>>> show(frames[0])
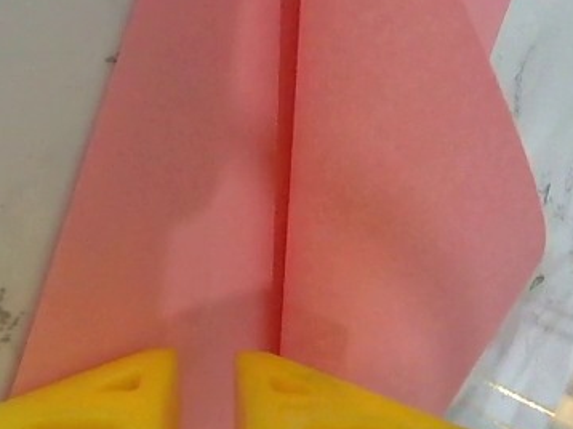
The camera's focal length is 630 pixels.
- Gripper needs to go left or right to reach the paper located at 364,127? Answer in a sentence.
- It's right for the paper located at 364,127.
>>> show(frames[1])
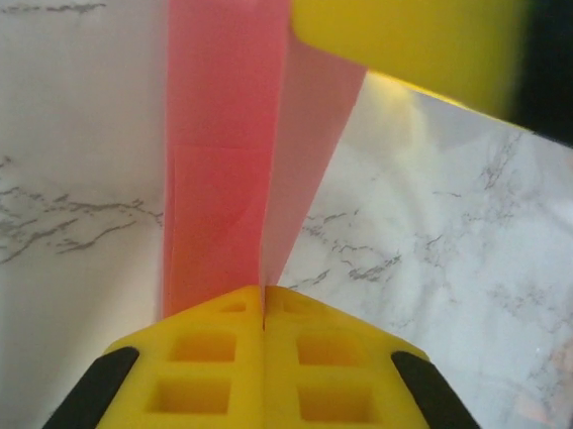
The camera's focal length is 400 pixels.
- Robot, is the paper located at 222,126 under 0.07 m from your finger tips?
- yes
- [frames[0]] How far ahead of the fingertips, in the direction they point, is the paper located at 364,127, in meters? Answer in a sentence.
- That'd be 0.025 m.
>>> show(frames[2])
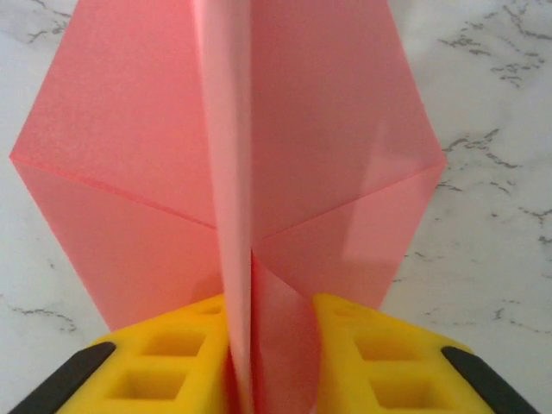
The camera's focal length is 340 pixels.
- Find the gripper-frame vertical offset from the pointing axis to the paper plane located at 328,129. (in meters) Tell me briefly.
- 0.047 m up relative to the gripper axis.
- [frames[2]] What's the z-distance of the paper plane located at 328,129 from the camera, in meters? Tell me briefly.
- 0.086 m from the camera.
